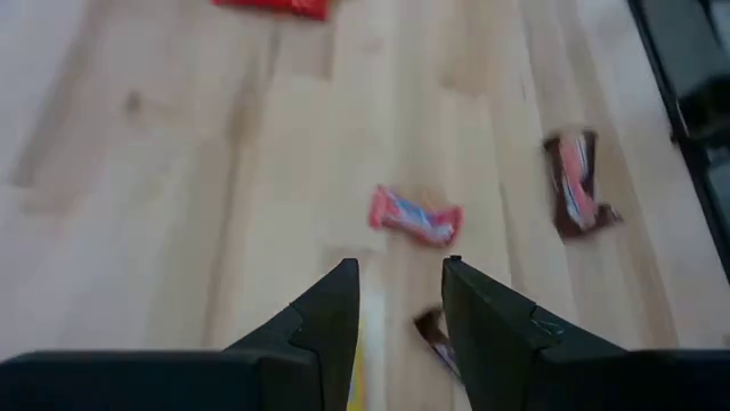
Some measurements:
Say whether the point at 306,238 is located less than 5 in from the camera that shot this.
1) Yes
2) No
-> 2
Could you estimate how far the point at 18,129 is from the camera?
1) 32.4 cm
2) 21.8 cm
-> 2
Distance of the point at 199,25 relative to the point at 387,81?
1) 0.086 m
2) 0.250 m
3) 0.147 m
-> 3
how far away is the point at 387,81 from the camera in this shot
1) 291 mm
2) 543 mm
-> 1
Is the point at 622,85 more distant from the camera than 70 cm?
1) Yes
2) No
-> 2
